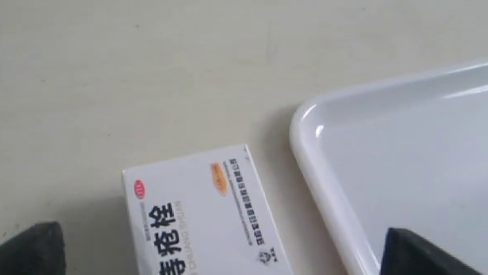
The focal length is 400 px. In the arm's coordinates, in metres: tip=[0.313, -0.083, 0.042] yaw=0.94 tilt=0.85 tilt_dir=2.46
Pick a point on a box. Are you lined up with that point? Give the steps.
Box: pixel (209, 264)
Where the gripper would land if lowered vertically: (224, 272)
Gap right in the image ≈ -0.005 m
Gap up in the image ≈ 0.002 m
Image right, in the arm's axes = (cos(yaw), sin(yaw)) = (cos(0.94), sin(0.94)) = (0.590, 0.808)
Image up, in the arm's axes = (-sin(yaw), cos(yaw)) = (-0.808, 0.590)
Move = gap right · image right + gap up · image up = -0.005 · (0.590, 0.808) + 0.002 · (-0.808, 0.590) = (-0.005, -0.003) m
New position = tip + move = (0.313, -0.083) + (-0.005, -0.003) = (0.308, -0.086) m
Length of the move = √((-0.005)² + (-0.003)²) = 0.006 m
Lined up (within 0.02 m)? 0.006 < 0.02, so yes
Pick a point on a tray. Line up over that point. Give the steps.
Tray: pixel (323, 157)
Where the gripper would land if lowered vertically: (224, 272)
Gap right in the image ≈ 0.058 m
Gap up in the image ≈ 0.073 m
Image right, in the arm's axes = (cos(yaw), sin(yaw)) = (cos(0.94), sin(0.94)) = (0.590, 0.808)
Image up, in the arm's axes = (-sin(yaw), cos(yaw)) = (-0.808, 0.590)
Move = gap right · image right + gap up · image up = 0.058 · (0.590, 0.808) + 0.073 · (-0.808, 0.590) = (-0.025, 0.090) m
New position = tip + move = (0.313, -0.083) + (-0.025, 0.090) = (0.288, 0.007) m
Length of the move = √((-0.025)² + 0.090²) = 0.093 m
Already lined up (within 0.02 m)? 0.093 ≥ 0.02, so no
